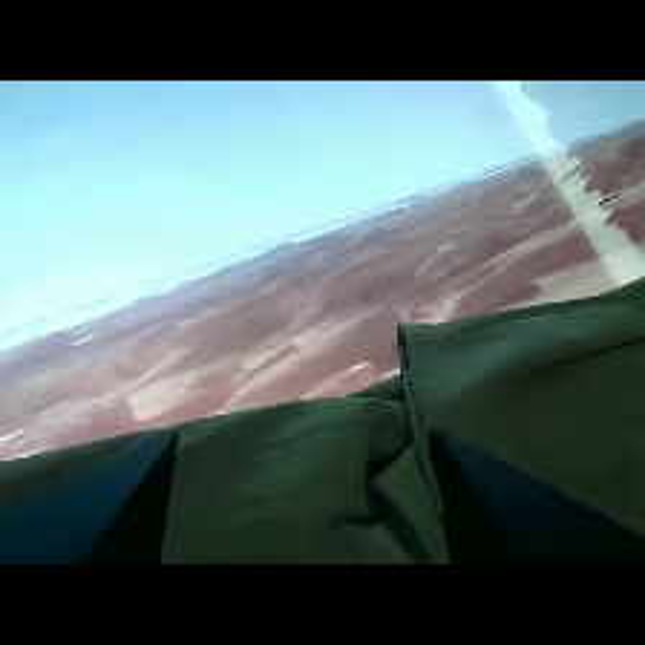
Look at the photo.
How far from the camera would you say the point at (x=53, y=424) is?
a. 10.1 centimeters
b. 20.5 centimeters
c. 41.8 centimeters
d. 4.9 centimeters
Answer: c
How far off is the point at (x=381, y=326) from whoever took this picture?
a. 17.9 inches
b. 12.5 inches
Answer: a
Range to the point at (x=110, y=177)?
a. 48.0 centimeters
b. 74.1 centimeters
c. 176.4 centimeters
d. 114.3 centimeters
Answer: a
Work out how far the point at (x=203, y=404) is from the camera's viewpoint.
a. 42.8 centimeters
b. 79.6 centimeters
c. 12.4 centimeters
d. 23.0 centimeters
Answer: a
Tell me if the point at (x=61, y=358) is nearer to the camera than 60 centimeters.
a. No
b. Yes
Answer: b
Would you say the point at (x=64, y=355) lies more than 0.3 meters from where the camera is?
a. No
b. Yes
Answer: b
